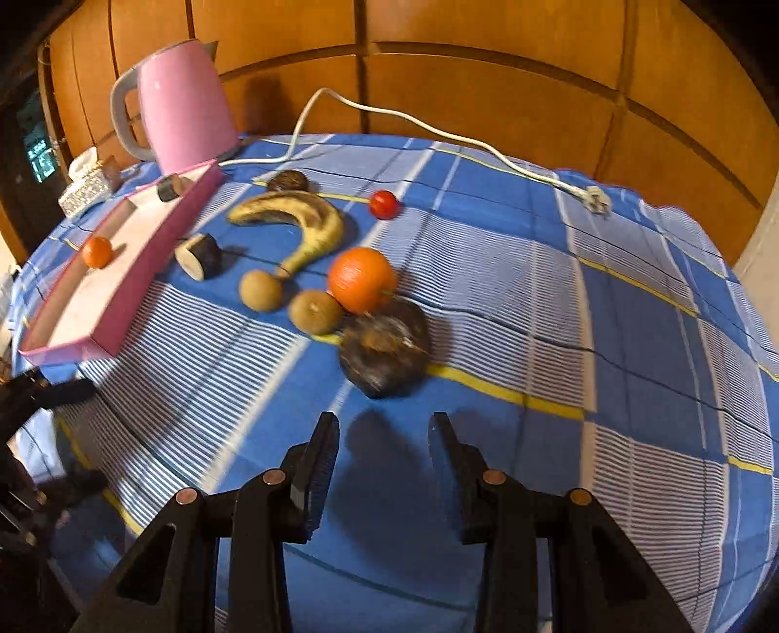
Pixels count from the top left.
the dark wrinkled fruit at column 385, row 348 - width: 45 mm
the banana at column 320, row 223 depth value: 208 mm
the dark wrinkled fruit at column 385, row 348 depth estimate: 137 mm
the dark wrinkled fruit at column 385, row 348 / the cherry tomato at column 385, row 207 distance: 149 mm
